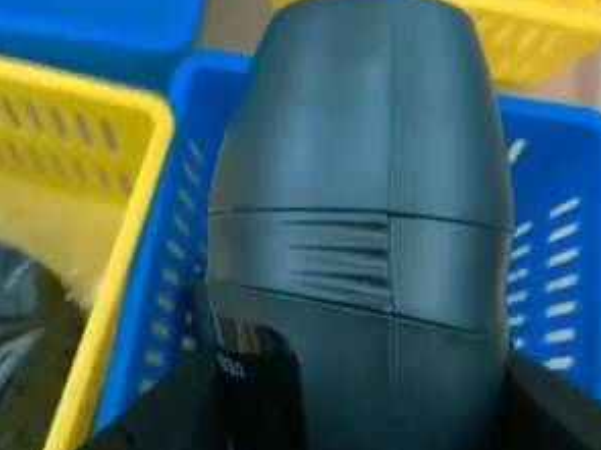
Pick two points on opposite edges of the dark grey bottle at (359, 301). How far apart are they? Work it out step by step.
Physical span ~ 3.9 cm
Edges: (205, 294), (504, 308)
Apparent span = sqrt((504 - 205)**2 + (308 - 294)**2) = 299 px
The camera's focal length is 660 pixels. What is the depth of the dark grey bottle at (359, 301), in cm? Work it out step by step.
Distance from the camera = focal length * physical span / apparent span = 660 * 3.9 / 299 = 8.6 cm
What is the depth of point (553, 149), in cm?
17.2
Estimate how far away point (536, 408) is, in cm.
7.9
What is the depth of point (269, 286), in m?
0.082
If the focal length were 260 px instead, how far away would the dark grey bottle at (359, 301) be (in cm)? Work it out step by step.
Distance from the camera = focal length * physical span / apparent span = 260 * 3.9 / 299 = 3.4 cm
